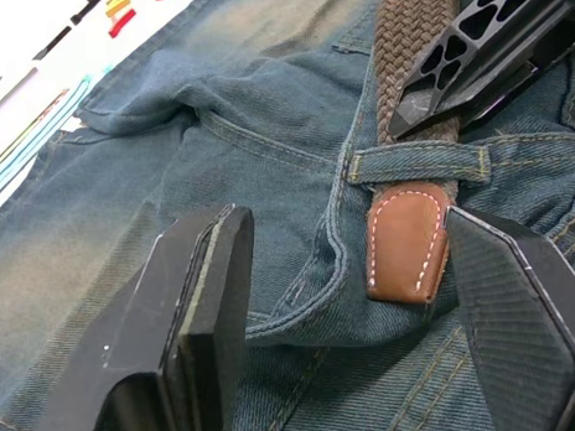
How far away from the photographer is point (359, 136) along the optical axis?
19.6cm

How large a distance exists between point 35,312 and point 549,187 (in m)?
0.27

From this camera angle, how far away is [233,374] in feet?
0.23

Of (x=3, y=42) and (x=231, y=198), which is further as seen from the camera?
(x=3, y=42)

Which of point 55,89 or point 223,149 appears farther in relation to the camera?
point 55,89

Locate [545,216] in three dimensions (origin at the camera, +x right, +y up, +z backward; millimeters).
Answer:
(83, 0, -150)

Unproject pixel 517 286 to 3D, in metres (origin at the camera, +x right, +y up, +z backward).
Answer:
(0.033, -0.010, -0.068)

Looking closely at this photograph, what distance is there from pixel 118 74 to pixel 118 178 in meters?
0.15

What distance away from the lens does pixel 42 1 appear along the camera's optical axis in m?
0.59

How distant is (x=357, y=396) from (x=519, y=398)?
95 mm

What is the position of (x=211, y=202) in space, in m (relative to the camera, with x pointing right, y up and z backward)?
(-0.040, 0.007, -0.256)

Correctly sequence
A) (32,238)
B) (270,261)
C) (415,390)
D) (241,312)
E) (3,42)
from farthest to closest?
1. (3,42)
2. (32,238)
3. (270,261)
4. (415,390)
5. (241,312)

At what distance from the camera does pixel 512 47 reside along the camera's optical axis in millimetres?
158

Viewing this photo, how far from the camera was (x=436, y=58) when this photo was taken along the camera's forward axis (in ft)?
0.58

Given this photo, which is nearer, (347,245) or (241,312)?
(241,312)

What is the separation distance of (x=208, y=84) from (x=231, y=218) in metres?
0.24

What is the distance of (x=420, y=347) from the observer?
0.509 feet

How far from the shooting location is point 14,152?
0.43m

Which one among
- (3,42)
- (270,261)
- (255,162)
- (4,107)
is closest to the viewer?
(270,261)

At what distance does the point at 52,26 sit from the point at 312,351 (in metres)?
0.60

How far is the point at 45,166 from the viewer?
1.278ft

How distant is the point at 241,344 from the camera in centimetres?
7.7

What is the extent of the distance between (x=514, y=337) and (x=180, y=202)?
220mm
